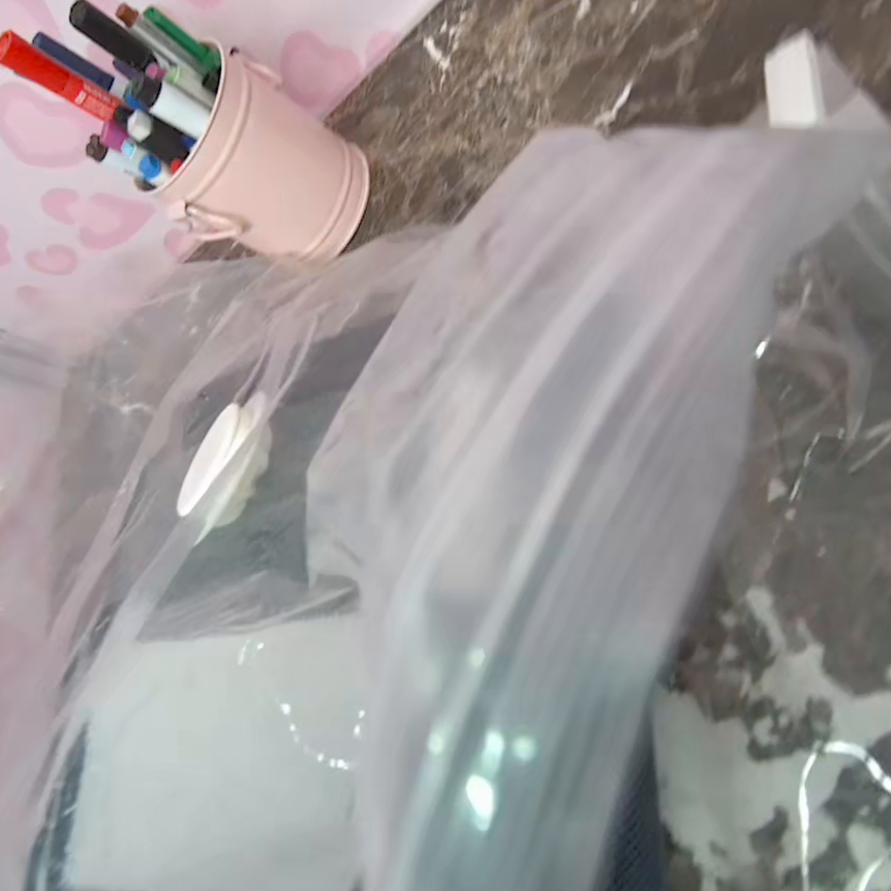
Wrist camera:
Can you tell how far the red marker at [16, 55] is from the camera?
The red marker at [16, 55] is at a depth of 33.5 centimeters.
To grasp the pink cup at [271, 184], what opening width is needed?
The physical width of the pink cup at [271, 184] comes out to 10.7 centimeters.
